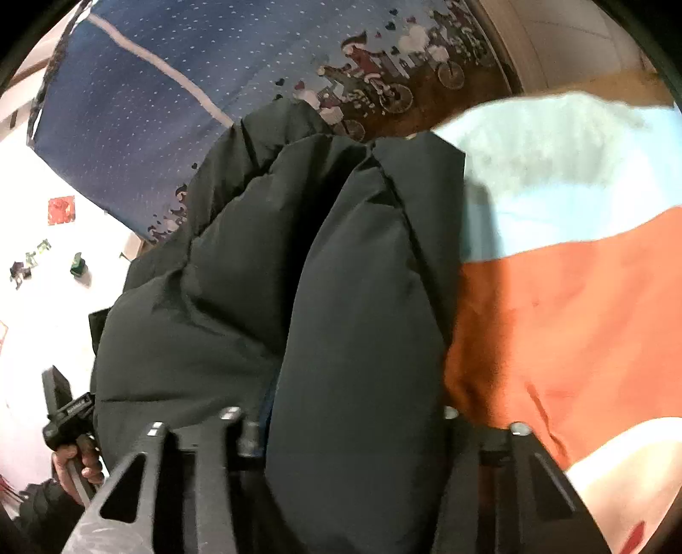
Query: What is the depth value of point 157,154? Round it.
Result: Approx. 62cm
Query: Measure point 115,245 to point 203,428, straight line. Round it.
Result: Approx. 176cm
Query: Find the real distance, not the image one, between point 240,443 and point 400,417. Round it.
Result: Approx. 5cm
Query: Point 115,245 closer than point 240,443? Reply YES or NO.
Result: NO
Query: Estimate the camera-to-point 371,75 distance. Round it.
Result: Approx. 49cm
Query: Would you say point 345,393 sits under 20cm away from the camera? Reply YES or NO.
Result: YES
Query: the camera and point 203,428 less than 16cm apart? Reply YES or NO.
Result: YES
